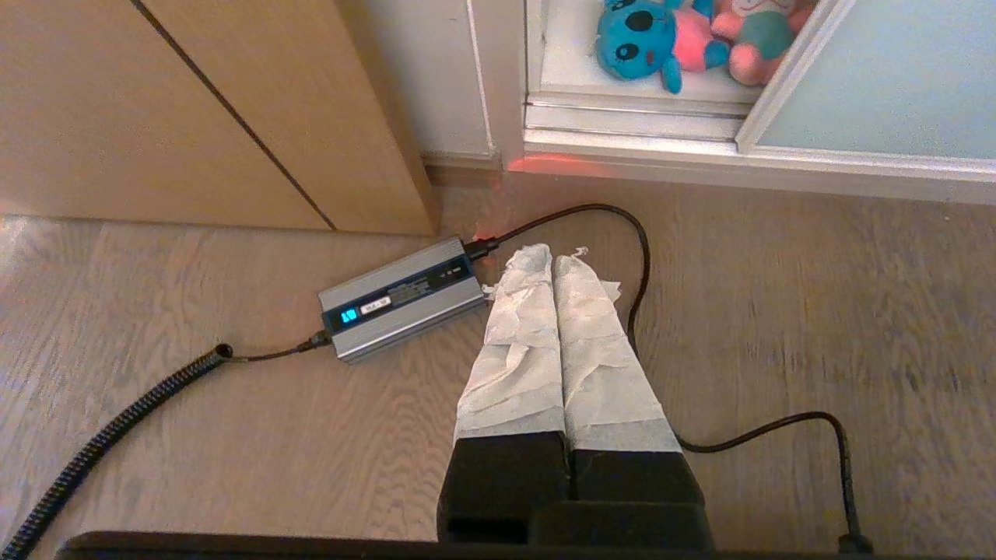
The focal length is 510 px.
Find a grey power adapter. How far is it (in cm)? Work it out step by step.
Position in the image: (401, 299)
Edges: (327, 331), (472, 270)
Span in pixels = √((472 - 327)² + (331 - 270)²) = 157 px
True span ≈ 22.0 cm
Depth = focal length · true span / span in pixels = 510 · 22.0 / 157 = 71.5 cm
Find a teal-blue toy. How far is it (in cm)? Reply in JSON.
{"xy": [634, 36], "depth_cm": 71.2}
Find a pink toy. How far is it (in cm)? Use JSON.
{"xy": [759, 36], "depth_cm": 70.9}
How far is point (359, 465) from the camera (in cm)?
70.2
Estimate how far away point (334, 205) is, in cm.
70.7
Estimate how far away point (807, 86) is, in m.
0.62
